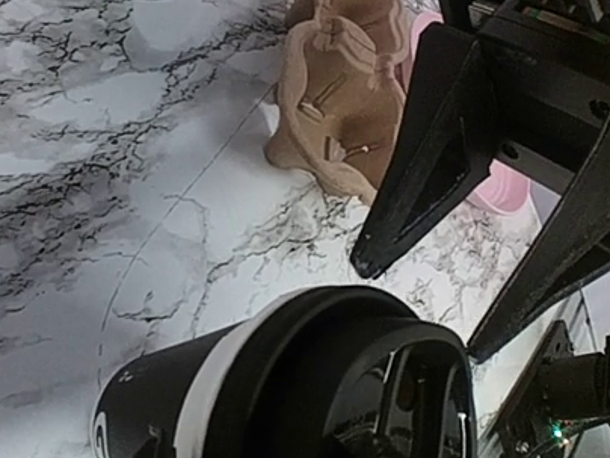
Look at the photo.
Would you say the surface at (56, 358) sits under 0.3 metres away from the camera?
Answer:
Yep.
So how far is the surface at (284, 266) from the surface at (509, 434)?
Answer:
They're about 0.261 metres apart.
How far does the surface at (328, 135) lie from the point of view of this shot?
Answer:
Approximately 0.319 metres.
What is the depth value of the surface at (520, 278)?
Answer:
The camera is 0.122 metres from the surface at (520, 278).
How far off is the surface at (33, 271) from whoever took this picture?
Answer:
Roughly 0.179 metres from the viewpoint.
Camera-to-surface at (281, 392) range?
Answer:
It's about 0.098 metres away.
For this image, determine the depth of the surface at (284, 266).
Answer:
It's 0.269 metres away.
Depth to the surface at (509, 434), please.
Answer:
0.380 metres.
